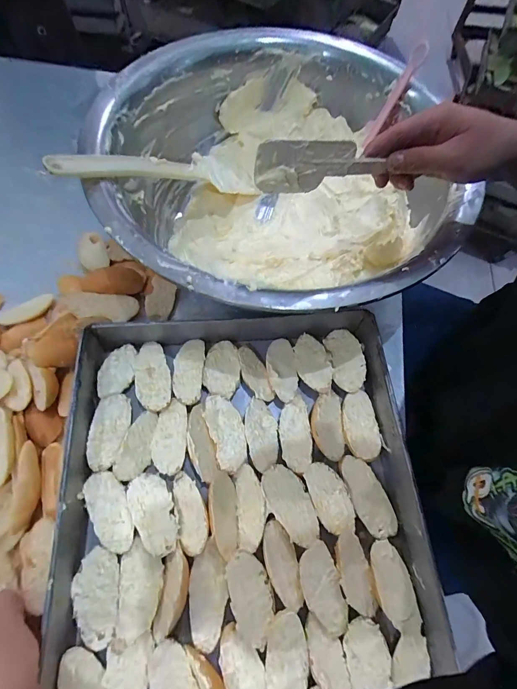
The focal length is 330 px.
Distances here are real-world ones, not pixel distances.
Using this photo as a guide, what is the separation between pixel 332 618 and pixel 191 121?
69.7cm

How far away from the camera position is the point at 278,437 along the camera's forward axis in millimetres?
405

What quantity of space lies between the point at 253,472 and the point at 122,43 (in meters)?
1.98

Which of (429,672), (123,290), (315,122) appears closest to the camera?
(429,672)

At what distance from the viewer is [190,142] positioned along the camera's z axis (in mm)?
559

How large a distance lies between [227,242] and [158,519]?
1.301ft

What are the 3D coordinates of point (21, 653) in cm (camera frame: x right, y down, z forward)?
(-17.6, 22.9, 23.8)

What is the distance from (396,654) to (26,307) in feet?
1.97

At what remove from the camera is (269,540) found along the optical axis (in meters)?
0.35

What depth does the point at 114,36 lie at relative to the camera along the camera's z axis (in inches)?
57.52

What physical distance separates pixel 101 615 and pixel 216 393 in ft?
0.82

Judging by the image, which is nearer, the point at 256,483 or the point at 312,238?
the point at 256,483

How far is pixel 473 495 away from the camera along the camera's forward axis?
0.24 metres

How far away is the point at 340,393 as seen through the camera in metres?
0.44

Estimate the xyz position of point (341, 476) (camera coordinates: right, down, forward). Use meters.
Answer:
(0.097, 0.156, 0.386)

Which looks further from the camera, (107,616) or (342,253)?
(342,253)

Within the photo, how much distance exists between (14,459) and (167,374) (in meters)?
0.18

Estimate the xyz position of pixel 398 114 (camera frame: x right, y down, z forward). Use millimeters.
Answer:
(209, -343, 509)

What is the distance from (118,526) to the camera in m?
0.35

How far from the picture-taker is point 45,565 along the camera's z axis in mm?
312

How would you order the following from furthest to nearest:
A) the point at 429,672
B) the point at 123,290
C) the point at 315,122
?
the point at 315,122
the point at 123,290
the point at 429,672

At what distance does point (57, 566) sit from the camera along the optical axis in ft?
1.01
